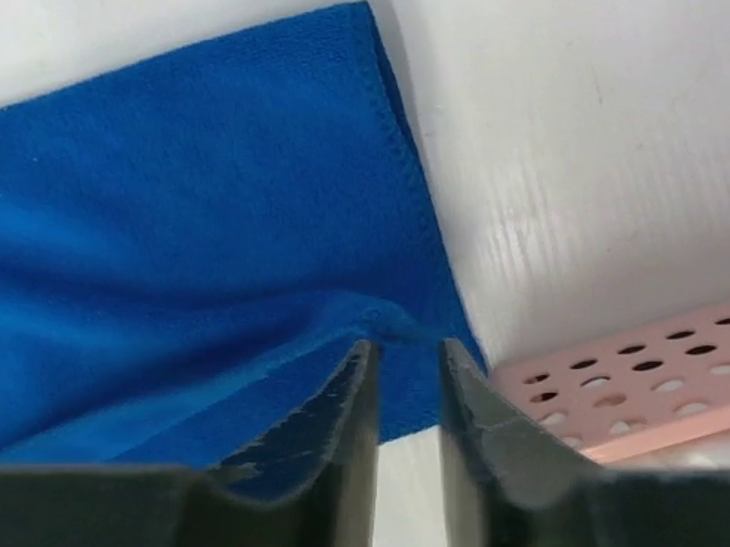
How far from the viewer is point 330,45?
196mm

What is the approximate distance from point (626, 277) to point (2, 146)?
8.08 inches

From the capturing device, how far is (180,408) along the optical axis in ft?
0.717

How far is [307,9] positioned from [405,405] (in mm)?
130

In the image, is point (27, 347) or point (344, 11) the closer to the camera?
point (344, 11)

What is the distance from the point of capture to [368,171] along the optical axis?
203mm

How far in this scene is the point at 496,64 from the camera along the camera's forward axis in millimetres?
194

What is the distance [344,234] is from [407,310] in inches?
1.25

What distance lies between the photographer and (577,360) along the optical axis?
7.64 inches

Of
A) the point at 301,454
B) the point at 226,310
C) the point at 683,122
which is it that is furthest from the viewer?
the point at 226,310

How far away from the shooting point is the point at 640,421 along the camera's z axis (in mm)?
143

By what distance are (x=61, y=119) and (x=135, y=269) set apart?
0.052 m

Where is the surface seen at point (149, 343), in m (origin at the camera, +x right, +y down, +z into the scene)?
(-0.072, 0.023, 0.220)

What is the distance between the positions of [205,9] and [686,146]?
0.505ft

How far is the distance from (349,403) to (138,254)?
0.450 feet

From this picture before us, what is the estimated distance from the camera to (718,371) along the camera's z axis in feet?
0.503

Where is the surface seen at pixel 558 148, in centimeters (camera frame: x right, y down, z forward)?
(6.1, -3.9, 19.7)

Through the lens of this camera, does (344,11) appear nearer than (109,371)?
Yes

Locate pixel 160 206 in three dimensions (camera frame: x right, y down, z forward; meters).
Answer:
(-0.065, -0.021, 0.212)

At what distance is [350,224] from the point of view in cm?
20.7

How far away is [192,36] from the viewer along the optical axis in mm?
202

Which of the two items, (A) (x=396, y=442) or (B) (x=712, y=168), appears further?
(A) (x=396, y=442)

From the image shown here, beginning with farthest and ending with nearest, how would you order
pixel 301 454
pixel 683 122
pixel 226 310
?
pixel 226 310 → pixel 683 122 → pixel 301 454
